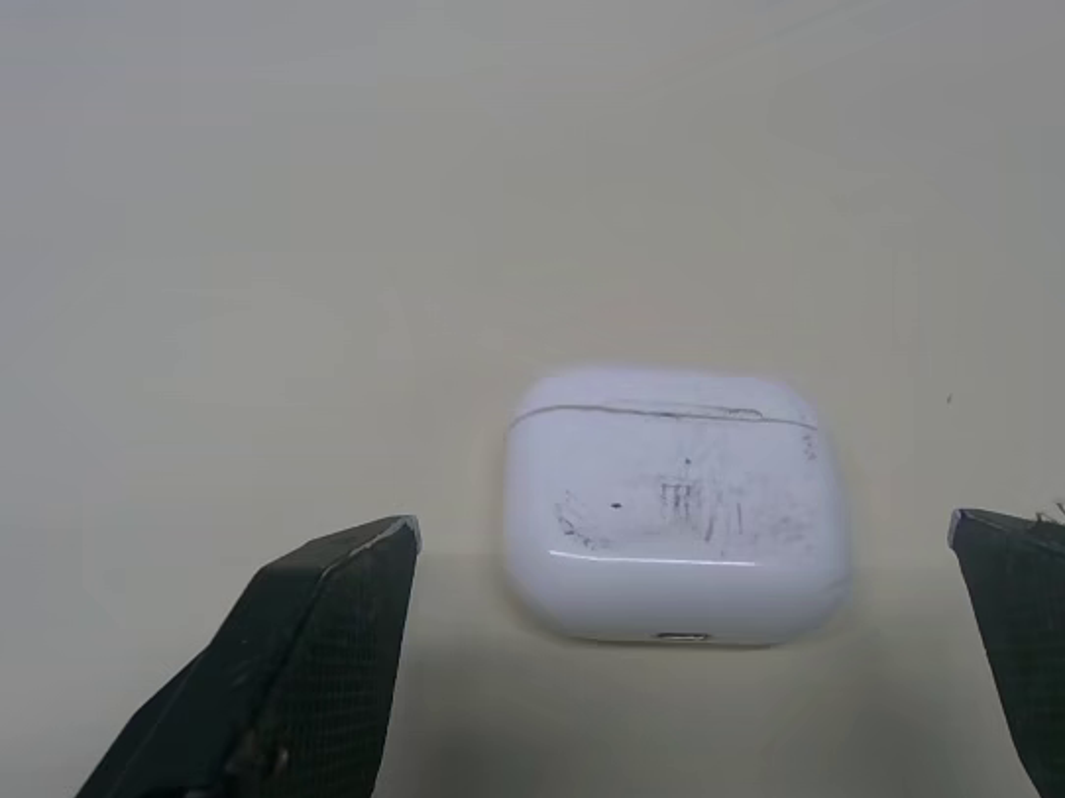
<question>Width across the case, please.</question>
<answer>Best guess: 0.048 m.</answer>
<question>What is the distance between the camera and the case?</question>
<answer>The depth is 0.104 m.</answer>
